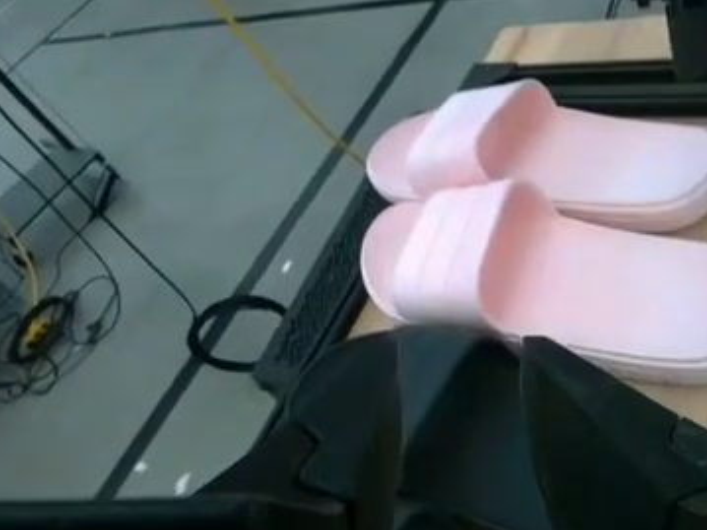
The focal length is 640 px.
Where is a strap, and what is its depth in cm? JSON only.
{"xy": [483, 119], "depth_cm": 42.8}
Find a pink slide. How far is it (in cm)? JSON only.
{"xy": [650, 300], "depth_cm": 33.7}
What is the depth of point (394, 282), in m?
0.402
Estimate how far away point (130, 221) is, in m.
2.544
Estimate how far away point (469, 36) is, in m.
2.430
